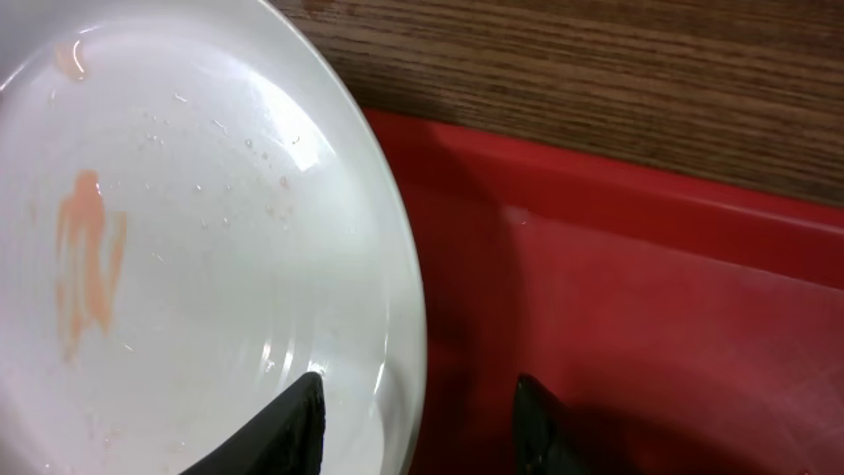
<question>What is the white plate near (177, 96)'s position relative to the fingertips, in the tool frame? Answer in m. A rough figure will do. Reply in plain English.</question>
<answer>0.07 metres left, 0.06 metres up and 0.05 metres forward in the hand's frame.</answer>
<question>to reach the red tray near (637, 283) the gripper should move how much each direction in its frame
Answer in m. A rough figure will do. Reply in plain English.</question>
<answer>The red tray is 0.06 metres right, 0.01 metres up and 0.02 metres forward.</answer>
